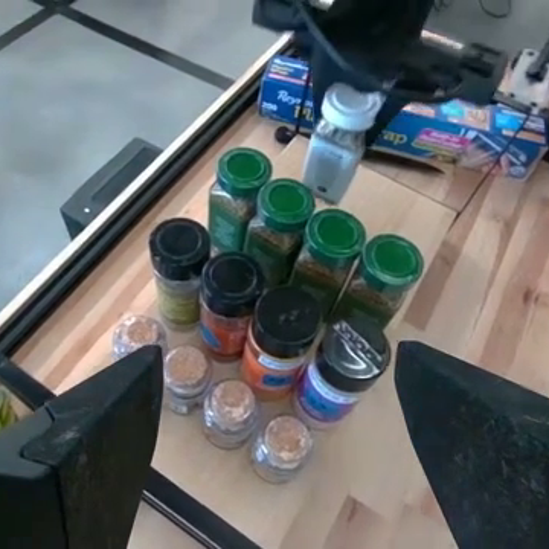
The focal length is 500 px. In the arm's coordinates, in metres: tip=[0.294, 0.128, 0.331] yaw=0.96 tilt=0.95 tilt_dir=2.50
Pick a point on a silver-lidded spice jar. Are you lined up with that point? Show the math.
Silver-lidded spice jar: at (229, 403)
Going straight down, the gripper lands at: (225, 543)
Gap right in the image ≈ -0.002 m
Gap up in the image ≈ 0.076 m
Image right, in the arm's axes = (cos(yaw), sin(yaw)) = (cos(0.96), sin(0.96)) = (0.574, 0.819)
Image up, in the arm's axes = (-sin(yaw), cos(yaw)) = (-0.819, 0.574)
Move = gap right × image right + gap up × image up = -0.002 × (0.574, 0.819) + 0.076 × (-0.819, 0.574) = (-0.063, 0.042) m
New position = tip + move = (0.294, 0.128) + (-0.063, 0.042) = (0.231, 0.170) m
Distance to move = √((-0.063)² + 0.042²) = 0.076 m
Lined up (within 0.02 m)? 0.076 ≥ 0.02, so no
